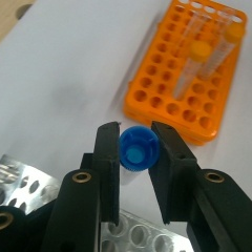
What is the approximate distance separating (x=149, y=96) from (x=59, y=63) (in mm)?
166

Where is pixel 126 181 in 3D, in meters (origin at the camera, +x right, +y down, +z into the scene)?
(0.000, 0.071, 0.294)

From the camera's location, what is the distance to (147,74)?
0.311 meters

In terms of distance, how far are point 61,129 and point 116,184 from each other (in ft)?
0.851

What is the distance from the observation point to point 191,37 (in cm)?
34.9

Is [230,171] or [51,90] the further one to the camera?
[51,90]

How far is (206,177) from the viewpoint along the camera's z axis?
0.074 meters

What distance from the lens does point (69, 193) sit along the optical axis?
0.064m

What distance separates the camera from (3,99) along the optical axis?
0.331 metres

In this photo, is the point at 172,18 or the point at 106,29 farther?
the point at 106,29

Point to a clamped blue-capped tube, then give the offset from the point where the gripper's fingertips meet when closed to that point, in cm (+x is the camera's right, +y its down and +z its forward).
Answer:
(140, 150), offset (0.3, 0.3, -1.8)

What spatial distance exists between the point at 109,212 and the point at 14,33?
0.402 m

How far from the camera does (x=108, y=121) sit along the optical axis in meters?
0.334

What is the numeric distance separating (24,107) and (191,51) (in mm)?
241

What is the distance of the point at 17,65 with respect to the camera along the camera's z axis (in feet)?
1.169

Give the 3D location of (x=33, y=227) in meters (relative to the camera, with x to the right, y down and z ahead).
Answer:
(-0.025, 0.028, 0.061)

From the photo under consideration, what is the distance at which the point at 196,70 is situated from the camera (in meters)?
0.250

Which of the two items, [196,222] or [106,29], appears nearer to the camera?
[196,222]
